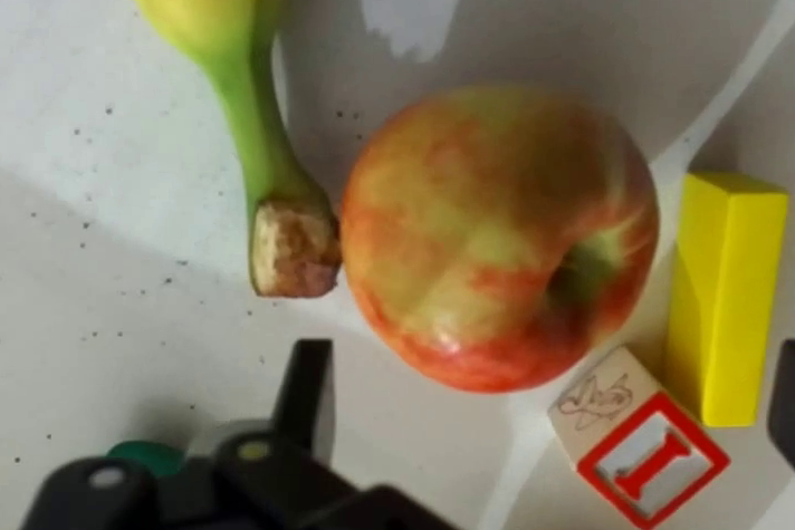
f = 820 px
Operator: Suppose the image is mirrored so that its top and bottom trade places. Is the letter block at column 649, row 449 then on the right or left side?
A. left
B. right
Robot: B
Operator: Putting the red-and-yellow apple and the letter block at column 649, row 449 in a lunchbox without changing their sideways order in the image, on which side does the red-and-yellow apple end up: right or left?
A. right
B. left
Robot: B
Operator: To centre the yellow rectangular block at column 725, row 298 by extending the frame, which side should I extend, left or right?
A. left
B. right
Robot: B
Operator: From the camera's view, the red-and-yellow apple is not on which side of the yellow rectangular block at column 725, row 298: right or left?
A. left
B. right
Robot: B
